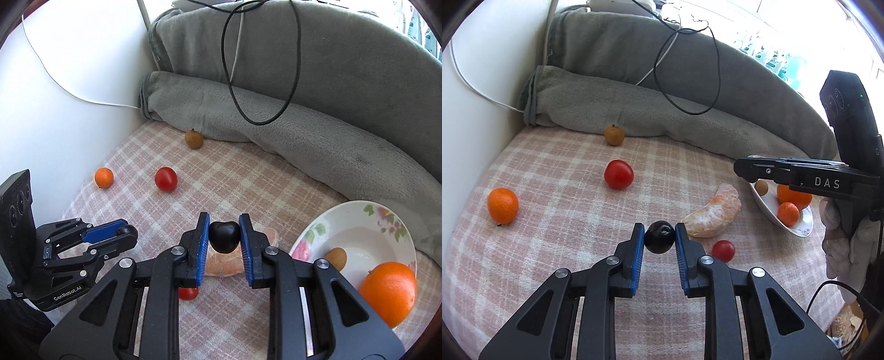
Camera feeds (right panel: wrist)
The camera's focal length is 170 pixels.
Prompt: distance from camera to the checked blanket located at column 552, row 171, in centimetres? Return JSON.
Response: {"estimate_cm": 17.5}

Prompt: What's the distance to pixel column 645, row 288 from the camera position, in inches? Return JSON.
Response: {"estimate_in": 4.8}

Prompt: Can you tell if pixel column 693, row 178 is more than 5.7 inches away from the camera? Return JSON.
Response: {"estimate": true}

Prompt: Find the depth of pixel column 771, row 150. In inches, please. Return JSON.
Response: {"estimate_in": 12.2}

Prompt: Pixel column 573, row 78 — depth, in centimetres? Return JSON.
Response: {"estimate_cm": 21.2}

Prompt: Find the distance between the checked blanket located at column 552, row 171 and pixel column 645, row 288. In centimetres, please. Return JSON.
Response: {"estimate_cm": 16.5}

